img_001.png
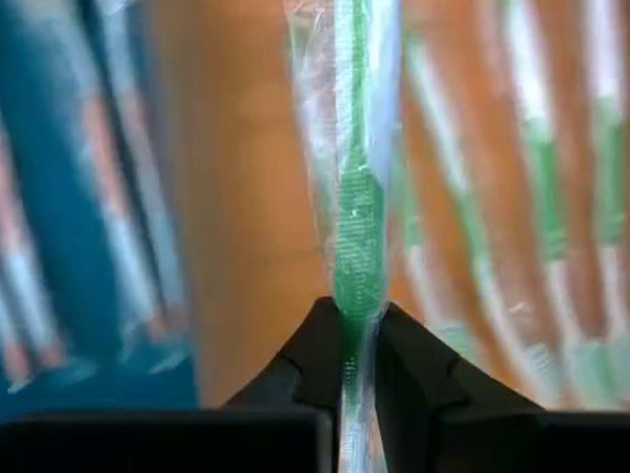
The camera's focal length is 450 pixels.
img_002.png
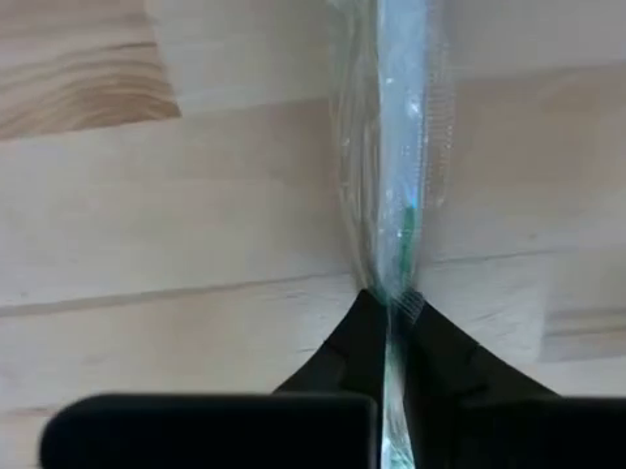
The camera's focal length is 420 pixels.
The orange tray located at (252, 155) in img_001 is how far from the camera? Looks like 20.8 centimeters.
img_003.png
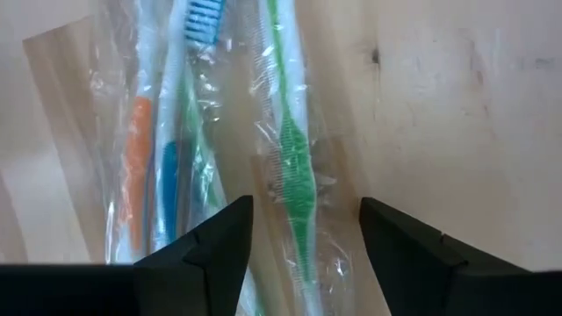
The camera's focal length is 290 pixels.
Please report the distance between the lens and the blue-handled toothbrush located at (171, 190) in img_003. Depth: 11.2 centimeters.
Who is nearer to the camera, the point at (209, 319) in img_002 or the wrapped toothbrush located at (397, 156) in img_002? I'd say the wrapped toothbrush located at (397, 156) in img_002.
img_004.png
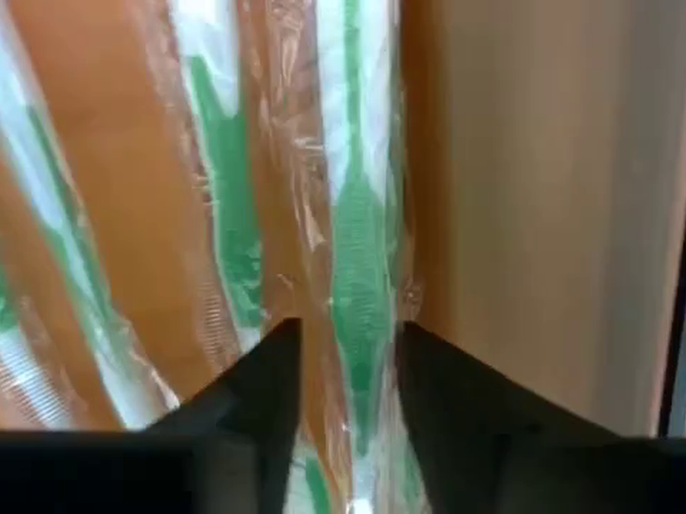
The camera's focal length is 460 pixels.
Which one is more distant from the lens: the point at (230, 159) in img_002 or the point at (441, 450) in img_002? The point at (230, 159) in img_002 is further away.
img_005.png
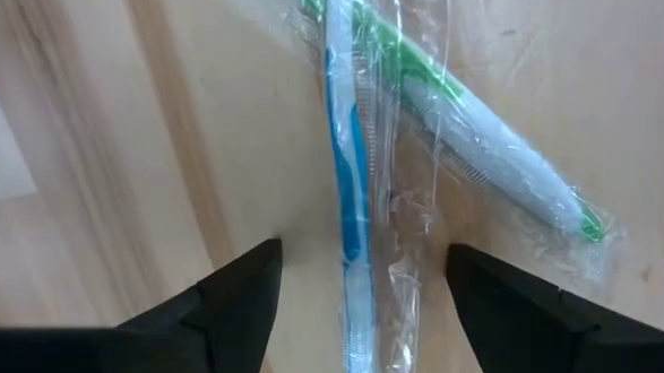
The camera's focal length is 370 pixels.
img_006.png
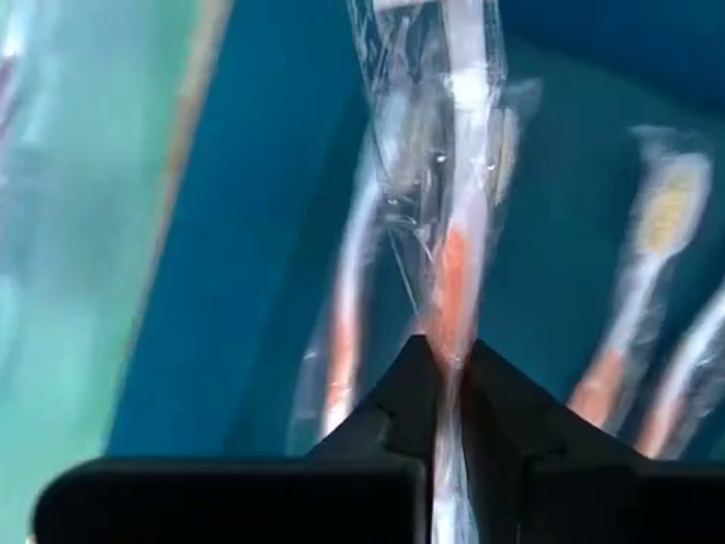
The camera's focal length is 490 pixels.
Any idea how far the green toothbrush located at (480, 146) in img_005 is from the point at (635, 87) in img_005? approx 4.0 centimeters
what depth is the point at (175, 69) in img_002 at 7.8 centimeters.
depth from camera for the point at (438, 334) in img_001 It's roughly 20.1 centimeters from the lens.
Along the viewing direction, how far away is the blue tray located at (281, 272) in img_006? 18.1 centimeters from the camera.
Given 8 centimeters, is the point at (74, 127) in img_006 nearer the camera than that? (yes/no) no
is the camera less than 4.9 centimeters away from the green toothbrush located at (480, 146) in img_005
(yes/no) no
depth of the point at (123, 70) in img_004 The point at (123, 70) in img_004 sits about 9.2 centimeters away.
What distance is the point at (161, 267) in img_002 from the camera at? It's 10.5 centimeters away.
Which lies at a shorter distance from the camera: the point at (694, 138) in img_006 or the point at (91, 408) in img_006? The point at (694, 138) in img_006, by the look of it.
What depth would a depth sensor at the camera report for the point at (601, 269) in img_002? About 9.7 centimeters from the camera.
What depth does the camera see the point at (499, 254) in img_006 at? 15.8 centimeters or so.
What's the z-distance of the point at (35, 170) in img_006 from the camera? Roughly 19.0 centimeters from the viewpoint.
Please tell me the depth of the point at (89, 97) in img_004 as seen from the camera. Roughly 9.2 centimeters from the viewpoint.
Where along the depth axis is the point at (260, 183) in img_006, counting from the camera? 17.2 centimeters.
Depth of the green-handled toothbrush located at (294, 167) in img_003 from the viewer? Roughly 10.6 centimeters from the viewpoint.
